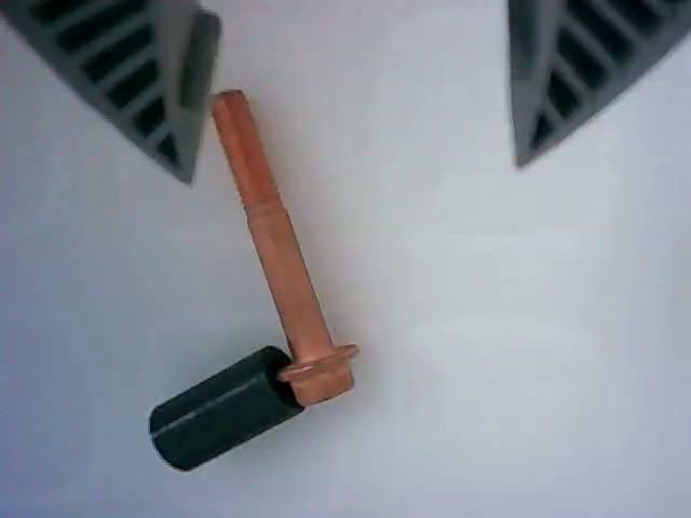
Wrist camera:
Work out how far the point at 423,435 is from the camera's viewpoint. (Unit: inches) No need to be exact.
9 in
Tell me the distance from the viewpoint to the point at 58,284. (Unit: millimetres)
236 mm
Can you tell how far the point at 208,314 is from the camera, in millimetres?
236 mm
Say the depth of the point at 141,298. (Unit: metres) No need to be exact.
0.24 m
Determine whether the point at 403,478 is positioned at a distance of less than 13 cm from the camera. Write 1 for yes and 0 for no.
0
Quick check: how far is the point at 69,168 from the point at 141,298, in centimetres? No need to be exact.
8 cm
